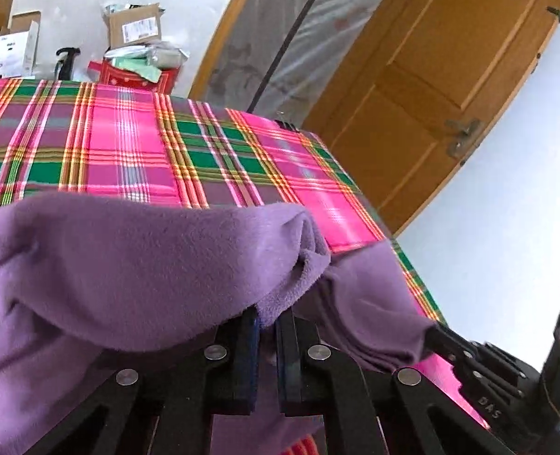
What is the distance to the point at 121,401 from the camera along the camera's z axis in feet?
0.173

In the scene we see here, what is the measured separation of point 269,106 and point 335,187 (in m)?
1.384

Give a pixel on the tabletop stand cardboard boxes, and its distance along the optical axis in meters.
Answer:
[133,25], 0.730 meters

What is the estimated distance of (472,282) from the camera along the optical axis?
104.1cm

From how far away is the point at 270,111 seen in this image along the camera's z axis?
1712 millimetres

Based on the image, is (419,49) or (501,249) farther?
(419,49)

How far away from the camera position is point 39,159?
8.47 inches

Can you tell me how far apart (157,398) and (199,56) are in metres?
1.291

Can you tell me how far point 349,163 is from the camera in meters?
1.427

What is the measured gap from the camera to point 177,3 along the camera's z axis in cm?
82.7

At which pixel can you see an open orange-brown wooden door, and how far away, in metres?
[459,65], 0.874 metres

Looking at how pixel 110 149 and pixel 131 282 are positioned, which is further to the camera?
pixel 110 149

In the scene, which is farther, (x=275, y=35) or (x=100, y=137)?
(x=275, y=35)

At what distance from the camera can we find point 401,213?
3.686ft

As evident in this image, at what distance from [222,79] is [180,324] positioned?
1.609 metres

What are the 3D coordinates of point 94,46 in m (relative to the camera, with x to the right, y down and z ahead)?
(-0.750, -0.737, 0.813)

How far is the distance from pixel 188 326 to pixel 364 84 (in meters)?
1.584

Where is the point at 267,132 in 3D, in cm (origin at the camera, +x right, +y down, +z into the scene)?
(-2.3, -17.4, 50.6)

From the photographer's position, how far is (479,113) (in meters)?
0.815
